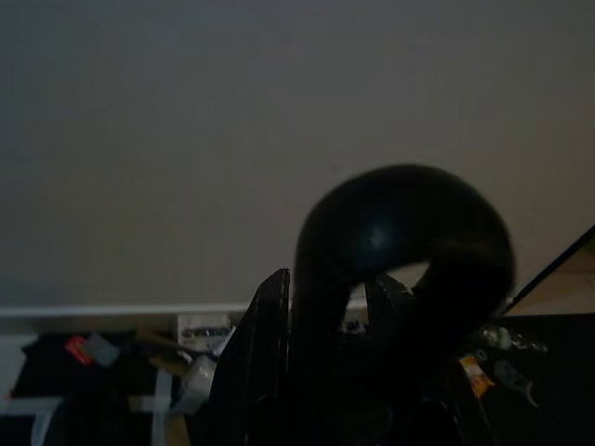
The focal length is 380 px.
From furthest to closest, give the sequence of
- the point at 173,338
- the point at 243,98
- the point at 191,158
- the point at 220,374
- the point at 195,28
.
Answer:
the point at 173,338, the point at 191,158, the point at 243,98, the point at 195,28, the point at 220,374

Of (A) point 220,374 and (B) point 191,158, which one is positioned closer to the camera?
(A) point 220,374

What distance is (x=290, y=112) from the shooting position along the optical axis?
1.551 feet

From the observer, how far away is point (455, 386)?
6.8 cm

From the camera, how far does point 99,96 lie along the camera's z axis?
423 millimetres

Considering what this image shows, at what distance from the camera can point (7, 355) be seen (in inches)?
27.59

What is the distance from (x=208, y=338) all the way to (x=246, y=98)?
514 millimetres

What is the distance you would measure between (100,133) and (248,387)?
1.557ft

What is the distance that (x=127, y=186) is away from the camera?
51.7 cm

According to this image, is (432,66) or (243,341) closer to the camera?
(243,341)

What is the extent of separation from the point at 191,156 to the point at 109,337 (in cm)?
46.9

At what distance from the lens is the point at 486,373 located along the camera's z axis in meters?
0.83

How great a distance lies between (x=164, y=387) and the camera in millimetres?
715

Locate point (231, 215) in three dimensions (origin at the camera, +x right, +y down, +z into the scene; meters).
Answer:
(-0.106, -0.013, 0.582)

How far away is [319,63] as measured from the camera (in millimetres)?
434

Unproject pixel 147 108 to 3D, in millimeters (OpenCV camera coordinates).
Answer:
(-181, -136, 442)

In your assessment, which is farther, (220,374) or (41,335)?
(41,335)

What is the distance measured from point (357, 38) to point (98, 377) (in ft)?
2.37

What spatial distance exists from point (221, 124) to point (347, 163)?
0.18 m

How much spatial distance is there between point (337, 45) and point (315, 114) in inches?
3.46

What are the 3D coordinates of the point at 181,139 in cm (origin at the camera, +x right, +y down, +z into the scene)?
(-15.1, -10.6, 47.7)

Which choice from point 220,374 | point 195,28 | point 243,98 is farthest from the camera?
point 243,98

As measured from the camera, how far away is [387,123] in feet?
1.65
